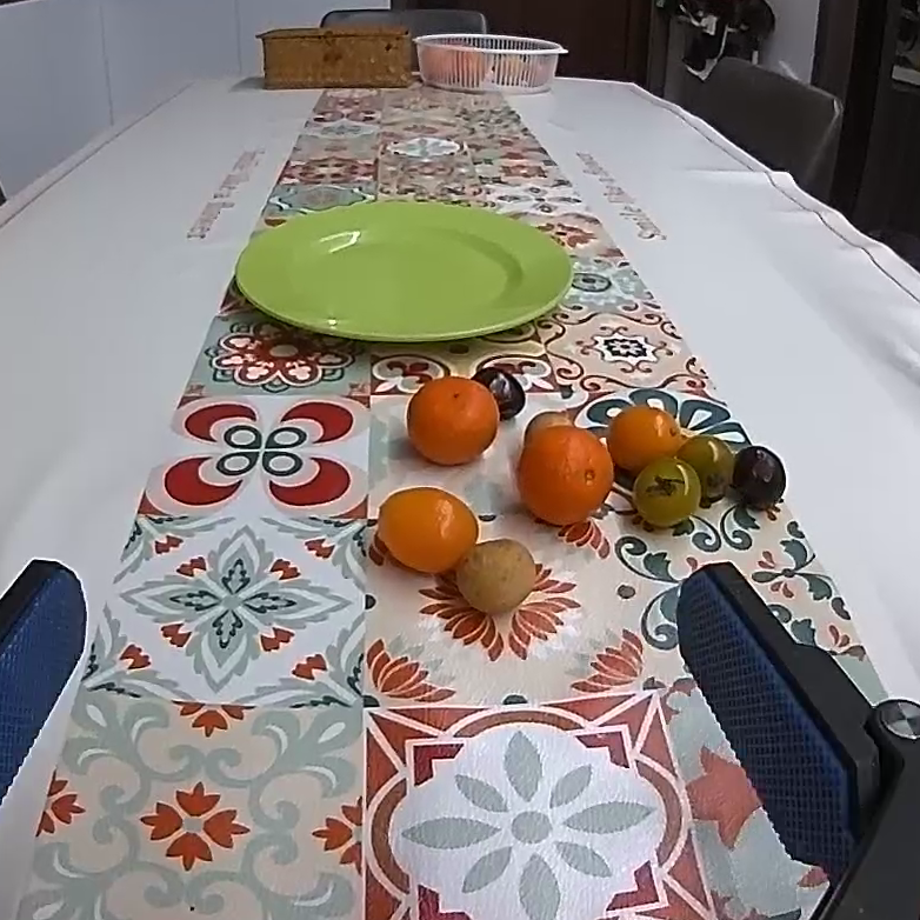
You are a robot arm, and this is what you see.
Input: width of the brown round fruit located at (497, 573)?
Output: 28 millimetres.
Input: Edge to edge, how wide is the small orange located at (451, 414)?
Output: 40 millimetres.
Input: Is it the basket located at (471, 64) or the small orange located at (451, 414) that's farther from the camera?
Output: The basket.
